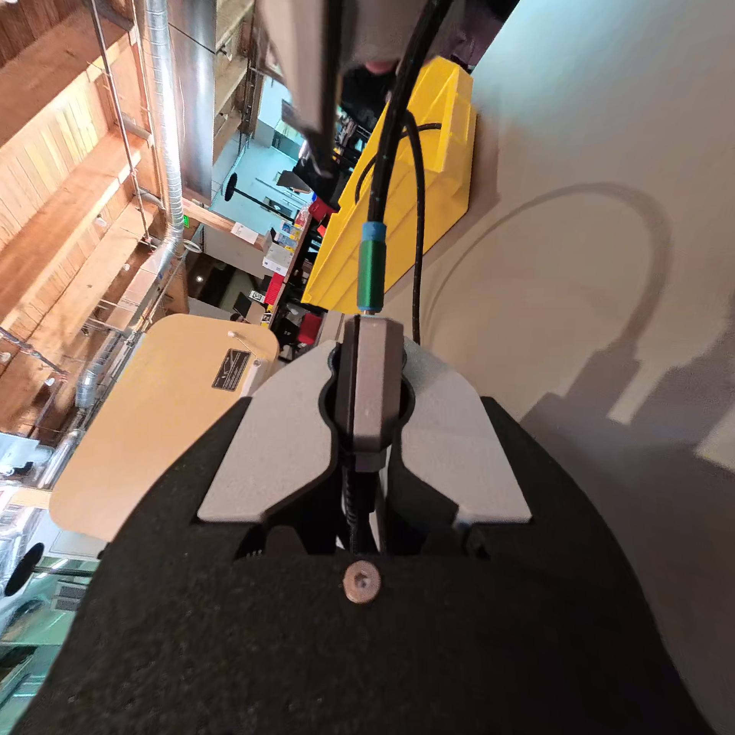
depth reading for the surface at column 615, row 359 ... 14.0 cm
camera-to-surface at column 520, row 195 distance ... 24.9 cm
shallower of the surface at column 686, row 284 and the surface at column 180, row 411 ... The surface at column 686, row 284
